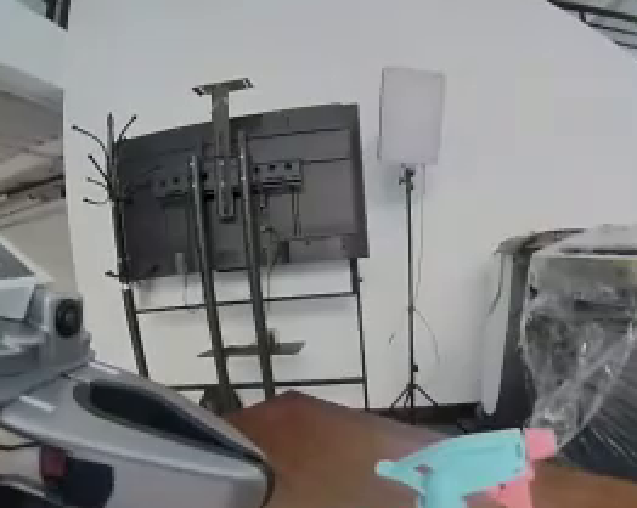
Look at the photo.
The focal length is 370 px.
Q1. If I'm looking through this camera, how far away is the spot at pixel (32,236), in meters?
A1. 3.619 meters

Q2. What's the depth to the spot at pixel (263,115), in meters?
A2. 1.571 meters

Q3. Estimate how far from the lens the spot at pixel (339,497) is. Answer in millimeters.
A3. 364 millimeters

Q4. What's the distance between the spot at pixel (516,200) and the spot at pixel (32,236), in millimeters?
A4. 4511 millimeters

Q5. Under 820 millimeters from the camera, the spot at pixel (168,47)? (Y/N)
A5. N

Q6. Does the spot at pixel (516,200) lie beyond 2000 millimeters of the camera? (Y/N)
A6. N

